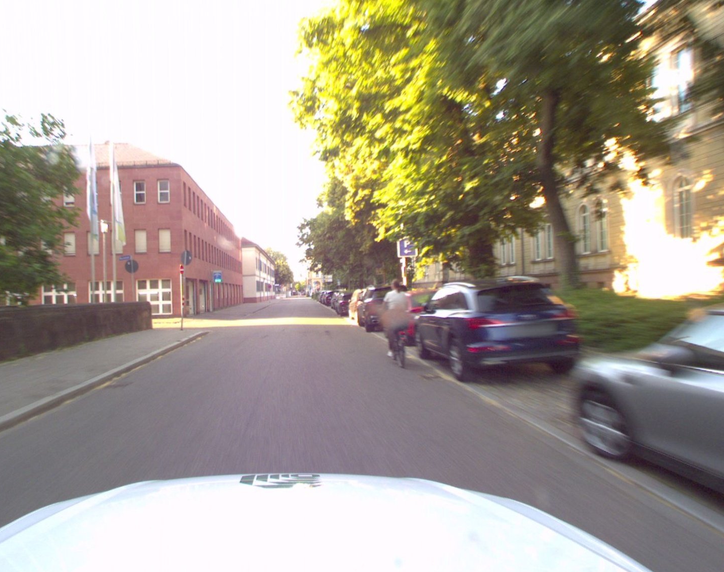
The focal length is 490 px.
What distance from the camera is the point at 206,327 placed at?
2198 cm

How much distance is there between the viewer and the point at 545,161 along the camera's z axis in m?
13.9

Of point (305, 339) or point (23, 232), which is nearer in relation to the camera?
point (23, 232)

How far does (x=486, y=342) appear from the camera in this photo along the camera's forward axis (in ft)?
26.3

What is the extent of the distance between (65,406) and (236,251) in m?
51.8

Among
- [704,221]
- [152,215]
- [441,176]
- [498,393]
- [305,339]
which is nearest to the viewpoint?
[498,393]

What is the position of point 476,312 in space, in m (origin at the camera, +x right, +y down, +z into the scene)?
(1.70, 0.41, 8.17)

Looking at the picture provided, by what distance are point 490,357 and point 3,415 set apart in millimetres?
7029

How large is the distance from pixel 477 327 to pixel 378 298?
34.1 ft

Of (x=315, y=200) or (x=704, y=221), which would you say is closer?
(x=704, y=221)

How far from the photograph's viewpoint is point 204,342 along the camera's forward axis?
15561mm

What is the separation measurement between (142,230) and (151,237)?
0.75 m

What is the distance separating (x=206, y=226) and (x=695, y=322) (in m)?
36.4

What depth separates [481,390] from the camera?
7841 mm

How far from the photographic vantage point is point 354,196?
30.1m

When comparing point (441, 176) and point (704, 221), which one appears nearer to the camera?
point (441, 176)

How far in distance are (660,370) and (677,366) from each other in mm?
183

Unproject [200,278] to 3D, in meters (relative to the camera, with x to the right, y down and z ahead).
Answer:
(-11.78, -0.57, 33.71)

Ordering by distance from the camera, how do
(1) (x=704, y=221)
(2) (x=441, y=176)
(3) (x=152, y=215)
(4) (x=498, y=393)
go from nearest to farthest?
(4) (x=498, y=393) → (2) (x=441, y=176) → (1) (x=704, y=221) → (3) (x=152, y=215)

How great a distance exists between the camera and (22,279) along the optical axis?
10269 mm

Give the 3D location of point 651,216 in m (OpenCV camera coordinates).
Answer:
(15.02, -3.67, 29.65)

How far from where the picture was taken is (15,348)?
9.76 metres

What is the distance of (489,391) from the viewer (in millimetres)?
7853
